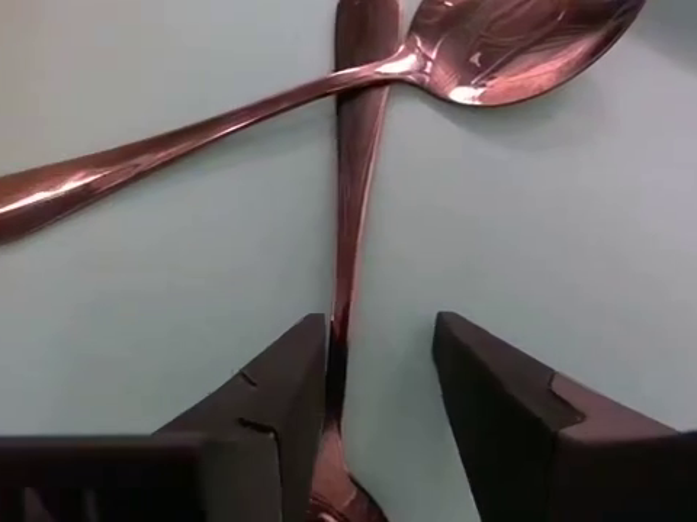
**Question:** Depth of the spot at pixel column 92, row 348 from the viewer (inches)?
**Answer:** Roughly 4.2 inches from the viewpoint.

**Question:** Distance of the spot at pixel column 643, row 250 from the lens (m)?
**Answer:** It's roughly 0.101 metres from the lens.

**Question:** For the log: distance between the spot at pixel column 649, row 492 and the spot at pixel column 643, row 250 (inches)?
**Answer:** My estimate is 2.7 inches.

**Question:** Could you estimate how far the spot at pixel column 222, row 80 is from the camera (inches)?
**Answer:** 4.5 inches or so.

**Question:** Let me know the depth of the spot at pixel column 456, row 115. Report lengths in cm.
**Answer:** The depth is 10.6 centimetres.

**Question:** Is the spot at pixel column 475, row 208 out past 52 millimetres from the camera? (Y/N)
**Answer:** Y.

